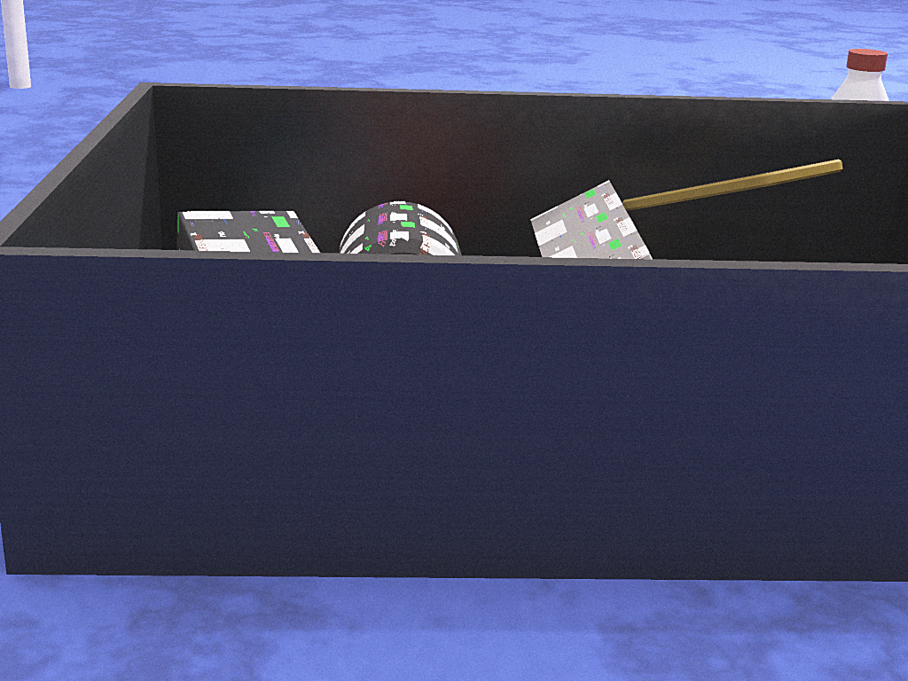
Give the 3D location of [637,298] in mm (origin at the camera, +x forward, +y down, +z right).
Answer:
(589, -20, 86)

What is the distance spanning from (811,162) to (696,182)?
0.089 meters

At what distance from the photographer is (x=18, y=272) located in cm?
57.3

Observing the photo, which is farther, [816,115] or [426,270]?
[816,115]

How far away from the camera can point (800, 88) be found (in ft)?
6.235

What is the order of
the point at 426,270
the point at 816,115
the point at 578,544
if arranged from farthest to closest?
the point at 816,115 → the point at 578,544 → the point at 426,270

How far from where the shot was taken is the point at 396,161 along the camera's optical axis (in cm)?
95.7

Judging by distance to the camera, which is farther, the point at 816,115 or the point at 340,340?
the point at 816,115

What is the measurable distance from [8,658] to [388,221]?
0.931 ft

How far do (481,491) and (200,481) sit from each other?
138 mm

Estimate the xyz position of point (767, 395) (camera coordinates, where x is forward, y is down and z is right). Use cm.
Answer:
(61.1, 2.7, 15.2)

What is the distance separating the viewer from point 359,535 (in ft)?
2.075

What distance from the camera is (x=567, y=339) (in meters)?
0.595

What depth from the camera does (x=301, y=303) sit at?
0.584m

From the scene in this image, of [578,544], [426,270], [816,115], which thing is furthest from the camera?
[816,115]

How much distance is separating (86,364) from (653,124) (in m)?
0.515

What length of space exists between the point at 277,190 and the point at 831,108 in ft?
1.395

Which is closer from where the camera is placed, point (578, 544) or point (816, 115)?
point (578, 544)

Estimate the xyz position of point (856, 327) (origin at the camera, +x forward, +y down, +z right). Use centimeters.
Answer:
(59.8, -0.6, 19.1)

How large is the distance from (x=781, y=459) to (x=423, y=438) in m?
0.178

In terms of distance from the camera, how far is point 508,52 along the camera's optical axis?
2108 mm

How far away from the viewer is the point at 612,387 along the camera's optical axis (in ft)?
1.988

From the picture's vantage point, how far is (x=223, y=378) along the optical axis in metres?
0.597
